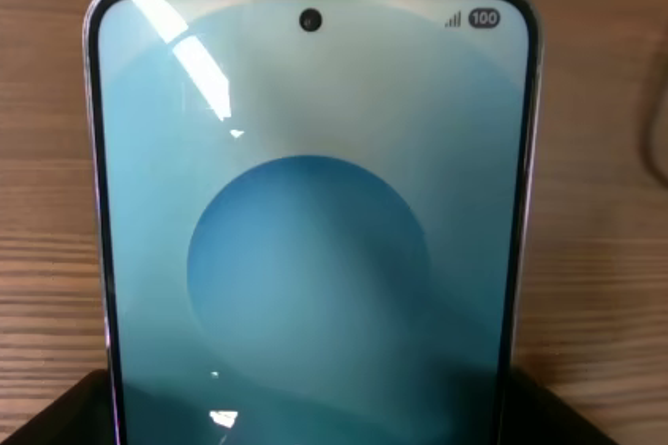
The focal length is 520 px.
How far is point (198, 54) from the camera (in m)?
0.082
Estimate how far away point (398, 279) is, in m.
0.089
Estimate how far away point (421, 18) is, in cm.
8.0
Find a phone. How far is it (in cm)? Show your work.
Pixel: (312, 110)
Endpoints: (100, 239), (521, 239)
Size in pixels = 521 − 100 = 421 px
Actual size ≈ 7.2 cm
Depth = focal length × actual size ÷ size in pixels = 520 × 7.2 ÷ 421 = 8.9 cm
